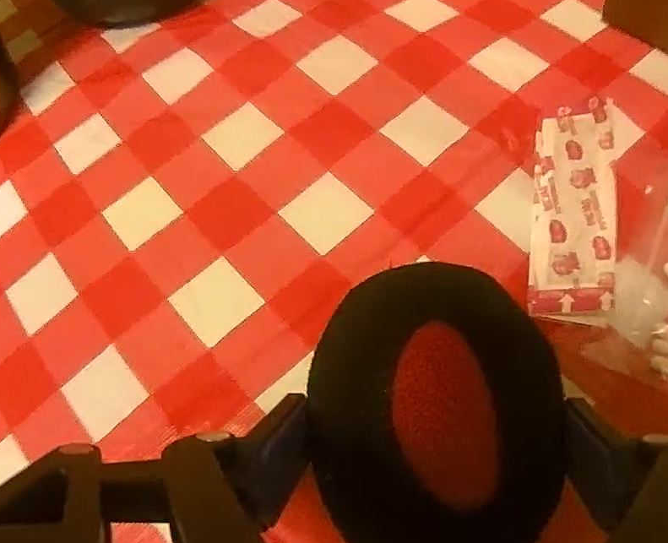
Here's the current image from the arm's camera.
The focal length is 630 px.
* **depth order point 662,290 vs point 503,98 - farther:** point 503,98
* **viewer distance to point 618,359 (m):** 0.201
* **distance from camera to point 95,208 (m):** 0.256
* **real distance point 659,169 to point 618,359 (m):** 0.087
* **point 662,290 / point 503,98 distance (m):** 0.107
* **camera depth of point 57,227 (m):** 0.254
